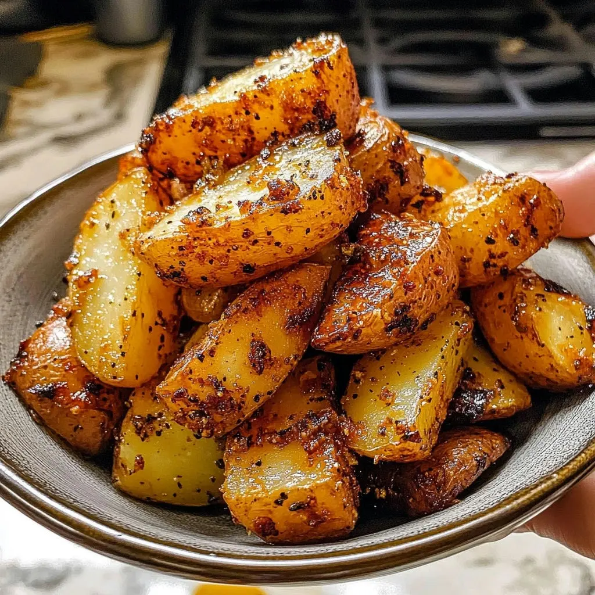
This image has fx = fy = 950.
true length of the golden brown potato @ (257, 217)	6.0 cm.
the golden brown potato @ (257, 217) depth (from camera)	25.5 cm.
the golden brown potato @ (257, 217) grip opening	2.9 cm.
